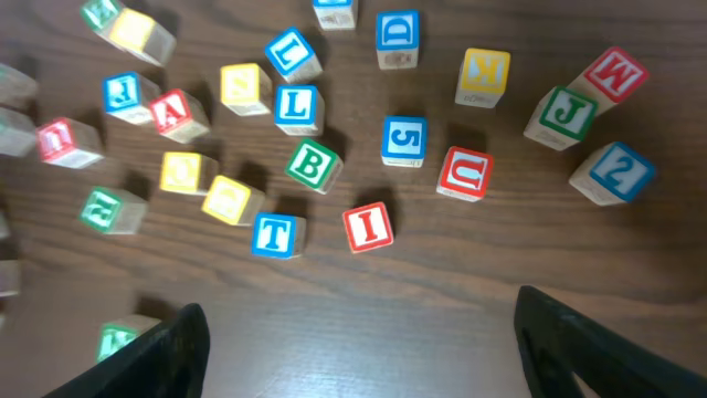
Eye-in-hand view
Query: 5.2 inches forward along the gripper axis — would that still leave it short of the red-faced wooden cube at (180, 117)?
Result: yes
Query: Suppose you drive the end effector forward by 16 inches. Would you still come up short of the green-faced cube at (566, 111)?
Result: no
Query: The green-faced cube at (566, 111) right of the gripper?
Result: yes
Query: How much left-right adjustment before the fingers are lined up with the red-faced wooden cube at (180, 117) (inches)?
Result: left by 5.3 inches
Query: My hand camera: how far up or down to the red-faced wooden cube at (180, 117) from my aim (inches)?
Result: up by 0.5 inches
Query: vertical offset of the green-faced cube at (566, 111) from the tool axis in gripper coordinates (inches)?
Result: up by 1.0 inches
